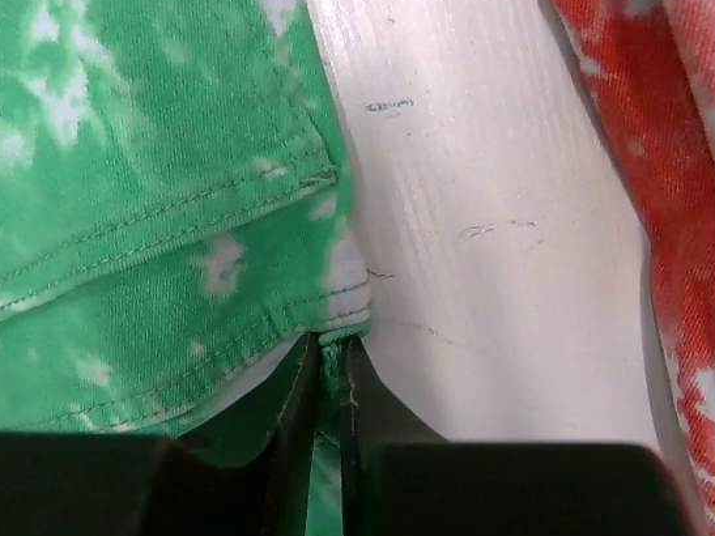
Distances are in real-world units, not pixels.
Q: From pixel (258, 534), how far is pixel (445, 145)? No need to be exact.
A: 10 cm
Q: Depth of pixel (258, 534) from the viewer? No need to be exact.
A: 7 cm
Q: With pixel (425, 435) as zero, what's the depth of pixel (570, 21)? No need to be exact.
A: 4 cm
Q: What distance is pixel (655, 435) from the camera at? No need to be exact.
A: 17 cm
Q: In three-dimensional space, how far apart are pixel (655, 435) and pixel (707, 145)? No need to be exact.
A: 10 cm
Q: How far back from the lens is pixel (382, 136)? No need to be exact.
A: 14 cm
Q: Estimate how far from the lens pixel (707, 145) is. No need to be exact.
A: 12 cm
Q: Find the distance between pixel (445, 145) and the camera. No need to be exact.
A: 14 cm
